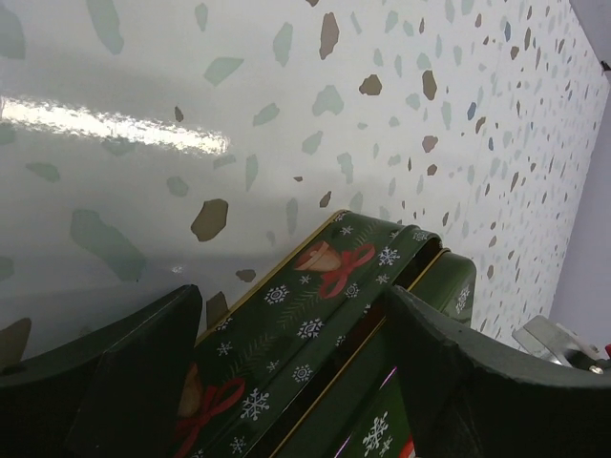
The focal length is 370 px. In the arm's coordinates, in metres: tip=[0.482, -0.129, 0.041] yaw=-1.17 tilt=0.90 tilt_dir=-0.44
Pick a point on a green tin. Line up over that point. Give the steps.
Green tin: at (263, 367)
Where the gripper would land: (246, 271)
Error right in the picture ≈ -0.020 m (measured parallel to the ground, though from here the point appears right of the landing spot)
Error up in the picture ≈ -0.021 m
Picture right, in the arm's axes = (cos(yaw), sin(yaw)) = (cos(-1.17), sin(-1.17)) = (0.390, -0.921)
Picture up, in the arm's axes = (-sin(yaw), cos(yaw)) = (0.921, 0.390)
Move = error right × picture right + error up × picture up = -0.020 × (0.390, -0.921) + (-0.021) × (0.921, 0.390) = (-0.027, 0.010) m
Goal = tip + move = (0.482, -0.129) + (-0.027, 0.010) = (0.455, -0.119) m
Distance to move = √((-0.027)² + 0.010²) = 0.029 m
Lined up before moving (within 0.02 m)? 0.029 ≥ 0.02, so no
